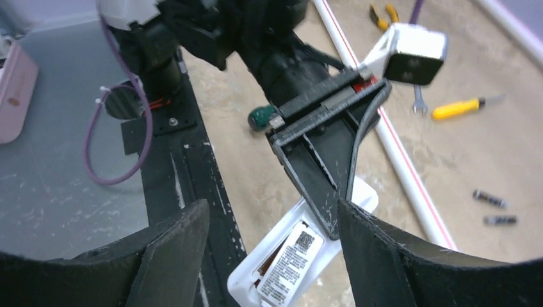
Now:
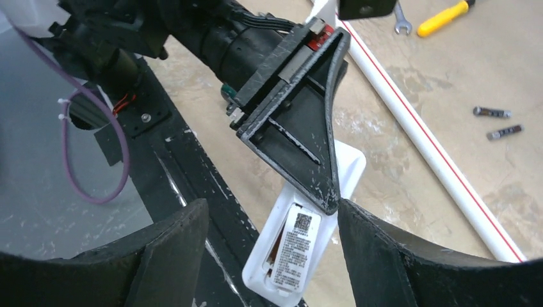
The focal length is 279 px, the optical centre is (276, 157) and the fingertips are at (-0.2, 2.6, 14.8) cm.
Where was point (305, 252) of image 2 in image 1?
[300, 270]
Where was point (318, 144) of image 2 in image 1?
[339, 171]
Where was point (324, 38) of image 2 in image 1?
[368, 84]
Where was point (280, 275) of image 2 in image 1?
[268, 286]
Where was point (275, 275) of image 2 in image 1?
[263, 284]
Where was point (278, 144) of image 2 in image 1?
[303, 161]
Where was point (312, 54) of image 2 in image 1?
[355, 94]
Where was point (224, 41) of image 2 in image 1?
[281, 65]
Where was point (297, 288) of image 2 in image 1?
[282, 303]
